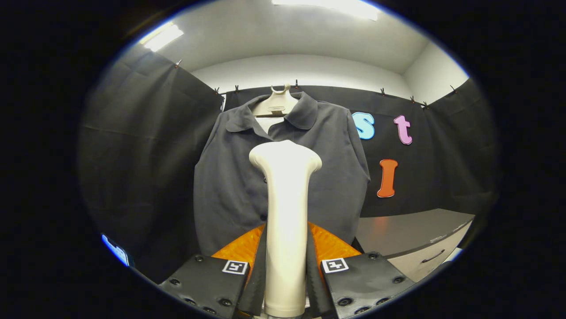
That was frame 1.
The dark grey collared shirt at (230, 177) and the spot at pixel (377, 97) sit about 1484 millimeters from each other.
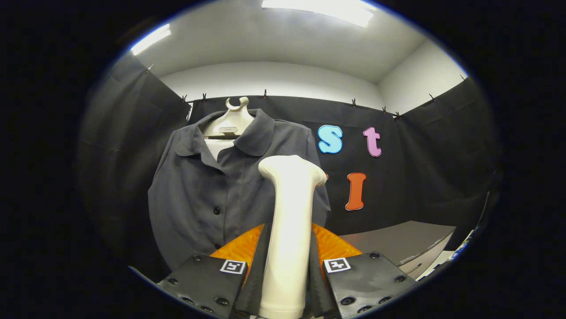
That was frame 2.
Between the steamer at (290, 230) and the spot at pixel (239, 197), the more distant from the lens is the spot at pixel (239, 197).
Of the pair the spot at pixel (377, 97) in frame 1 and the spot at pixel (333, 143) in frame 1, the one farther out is the spot at pixel (377, 97) in frame 1.
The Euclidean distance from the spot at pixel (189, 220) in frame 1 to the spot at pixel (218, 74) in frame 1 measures 2697 millimeters.
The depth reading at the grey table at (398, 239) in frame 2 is 374 millimeters.
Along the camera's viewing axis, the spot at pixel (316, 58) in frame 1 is 1754 millimeters out.
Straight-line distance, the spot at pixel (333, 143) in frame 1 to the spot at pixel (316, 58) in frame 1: 2475 millimeters.
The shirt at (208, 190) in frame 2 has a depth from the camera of 264 millimeters.
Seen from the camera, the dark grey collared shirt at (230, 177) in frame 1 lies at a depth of 327 millimeters.
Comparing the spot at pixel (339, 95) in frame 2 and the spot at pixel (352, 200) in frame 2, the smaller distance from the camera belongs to the spot at pixel (352, 200) in frame 2.
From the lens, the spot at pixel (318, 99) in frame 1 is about 1128 millimeters away.
